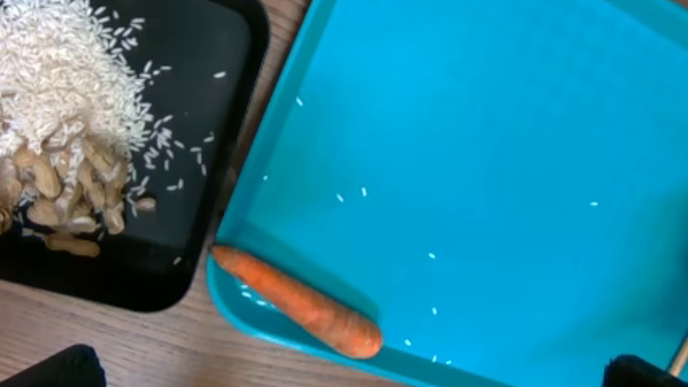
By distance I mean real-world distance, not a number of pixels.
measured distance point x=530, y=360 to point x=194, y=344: 24.4 cm
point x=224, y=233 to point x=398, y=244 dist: 11.3 cm
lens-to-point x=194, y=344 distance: 34.5 cm
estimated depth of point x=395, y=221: 34.4 cm
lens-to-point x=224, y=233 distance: 31.5 cm
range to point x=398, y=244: 34.8 cm
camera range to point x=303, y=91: 31.5 cm
